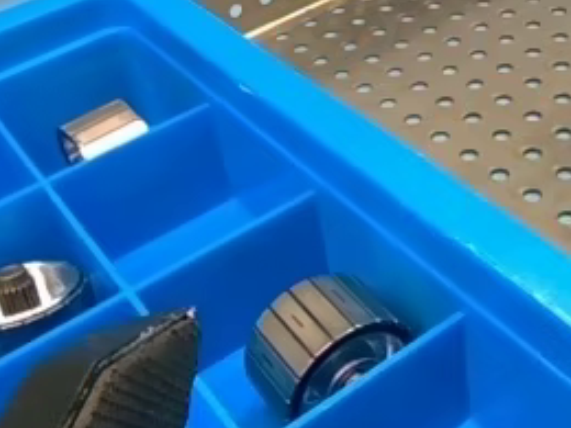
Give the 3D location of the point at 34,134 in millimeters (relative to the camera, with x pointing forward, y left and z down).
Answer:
(281, 77, -25)

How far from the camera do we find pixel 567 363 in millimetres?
151

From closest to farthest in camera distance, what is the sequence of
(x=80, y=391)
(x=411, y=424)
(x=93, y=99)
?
1. (x=80, y=391)
2. (x=411, y=424)
3. (x=93, y=99)

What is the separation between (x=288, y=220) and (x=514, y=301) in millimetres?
72

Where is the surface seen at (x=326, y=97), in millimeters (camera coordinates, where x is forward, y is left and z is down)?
(215, -10, -29)

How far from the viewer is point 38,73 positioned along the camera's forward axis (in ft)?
0.905

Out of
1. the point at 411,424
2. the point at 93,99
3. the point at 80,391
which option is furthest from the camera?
the point at 93,99

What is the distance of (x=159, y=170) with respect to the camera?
0.254m

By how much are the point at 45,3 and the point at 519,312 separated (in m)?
0.188

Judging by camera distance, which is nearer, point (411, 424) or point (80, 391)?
point (80, 391)

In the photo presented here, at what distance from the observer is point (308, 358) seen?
7.17 inches

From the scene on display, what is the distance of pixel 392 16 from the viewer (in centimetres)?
35.8

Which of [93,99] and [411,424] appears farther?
[93,99]

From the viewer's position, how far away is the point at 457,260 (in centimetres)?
16.9

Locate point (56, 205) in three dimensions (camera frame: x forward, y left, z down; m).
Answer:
(0.228, 0.057, -0.002)

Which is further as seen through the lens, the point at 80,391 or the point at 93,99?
the point at 93,99

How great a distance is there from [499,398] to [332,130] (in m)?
0.072

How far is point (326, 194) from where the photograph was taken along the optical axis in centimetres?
20.9

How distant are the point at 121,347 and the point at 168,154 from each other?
0.169 metres

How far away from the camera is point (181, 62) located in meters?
0.257

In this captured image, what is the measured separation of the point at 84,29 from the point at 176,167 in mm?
60

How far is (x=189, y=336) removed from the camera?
0.103 meters
